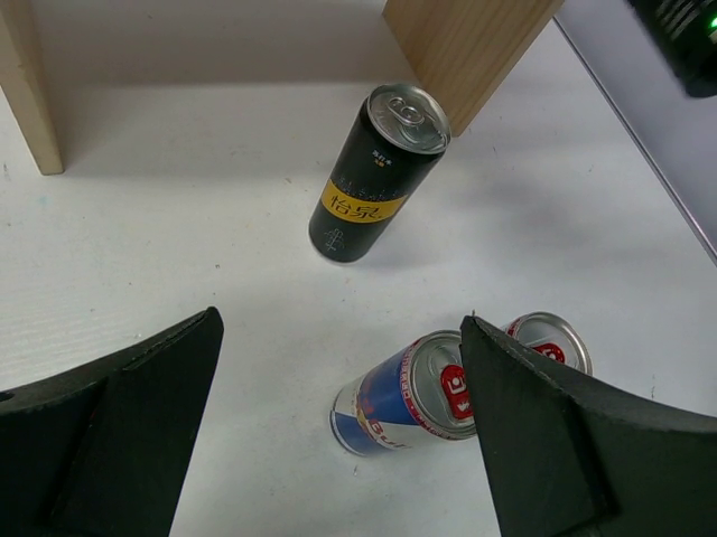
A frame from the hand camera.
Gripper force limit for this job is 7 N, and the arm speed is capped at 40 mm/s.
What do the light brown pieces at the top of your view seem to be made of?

They seem to be made of wood.

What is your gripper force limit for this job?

7 N

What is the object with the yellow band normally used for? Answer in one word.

Drinking

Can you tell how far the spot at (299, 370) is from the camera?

roughly 32 cm

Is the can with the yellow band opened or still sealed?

It looks still sealed, with its pull tab lying flat on the lid.

